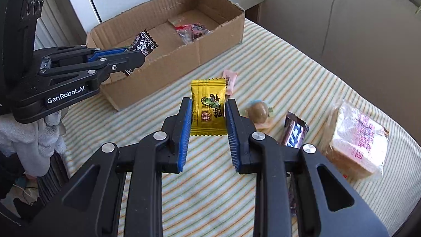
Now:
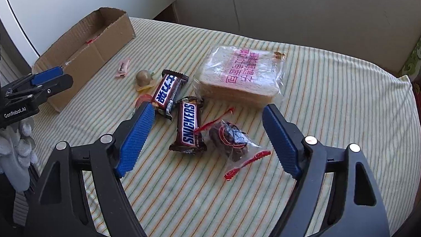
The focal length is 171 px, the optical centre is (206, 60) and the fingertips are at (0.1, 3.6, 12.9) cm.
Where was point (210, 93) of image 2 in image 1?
[334, 159]
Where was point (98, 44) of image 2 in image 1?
[202, 42]
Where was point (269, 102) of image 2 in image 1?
[367, 176]
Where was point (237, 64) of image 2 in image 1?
[362, 136]
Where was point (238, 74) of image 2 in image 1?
[363, 148]
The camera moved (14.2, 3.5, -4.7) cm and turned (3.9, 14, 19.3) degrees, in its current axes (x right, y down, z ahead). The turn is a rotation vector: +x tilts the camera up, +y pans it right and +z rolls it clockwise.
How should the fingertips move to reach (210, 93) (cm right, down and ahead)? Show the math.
Same point in image 1: (334, 159)
Lens distortion: too large to triangulate
Depth ≈ 21.0 cm
Right of the camera = (x - centre x) · depth / focal length = (210 - 206) · 21.0 / 171 = 0.5 cm
Down from the camera = (y - centre y) · depth / focal length = (93 - 60) · 21.0 / 171 = 4.1 cm
From the fingertips = (right, down, depth) - fingertips = (0.5, 4.1, 21.0) - (0.1, 3.6, 12.9) = (0.4, 0.5, 8.1) cm
Between the fingers? no
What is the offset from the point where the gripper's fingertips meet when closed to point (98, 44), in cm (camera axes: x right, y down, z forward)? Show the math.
Same point in image 1: (202, 42)
Lens distortion: too large to triangulate
Depth ≈ 28.0 cm
Right of the camera ≈ -20.8 cm
Down from the camera ≈ -3.0 cm
From the fingertips = (right, down, depth) - fingertips = (-20.8, -3.0, 28.0) - (0.1, 3.6, 12.9) = (-20.9, -6.6, 15.1) cm
Between the fingers? no
